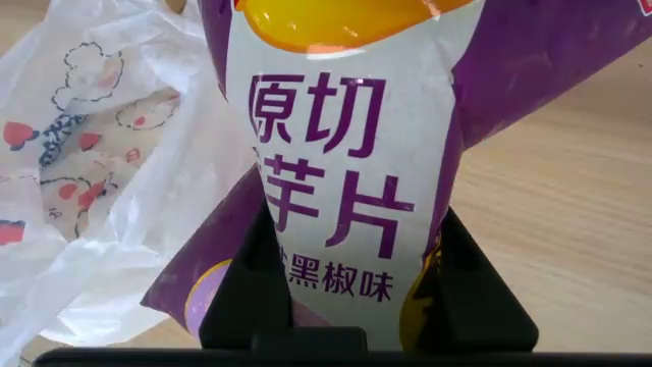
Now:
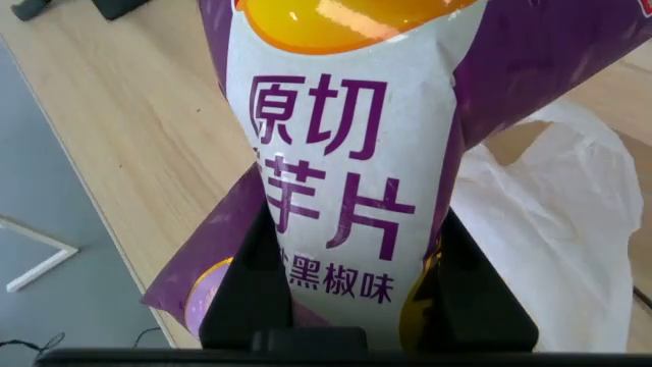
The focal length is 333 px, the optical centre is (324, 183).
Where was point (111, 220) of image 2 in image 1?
out of view
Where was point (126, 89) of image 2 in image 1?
out of view
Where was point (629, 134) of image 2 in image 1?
out of view
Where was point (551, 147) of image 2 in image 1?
out of view
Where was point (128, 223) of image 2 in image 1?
out of view
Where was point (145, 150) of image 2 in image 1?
out of view
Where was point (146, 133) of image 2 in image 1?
out of view
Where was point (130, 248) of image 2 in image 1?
out of view
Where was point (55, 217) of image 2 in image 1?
out of view
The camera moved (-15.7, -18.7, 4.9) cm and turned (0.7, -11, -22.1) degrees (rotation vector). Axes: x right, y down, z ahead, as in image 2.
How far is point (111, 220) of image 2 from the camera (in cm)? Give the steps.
Same point in image 1: out of view, so can't triangulate
Depth ≈ 43.4 cm
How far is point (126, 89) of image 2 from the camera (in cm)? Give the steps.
Same point in image 1: out of view, so can't triangulate
Depth ≈ 56.8 cm
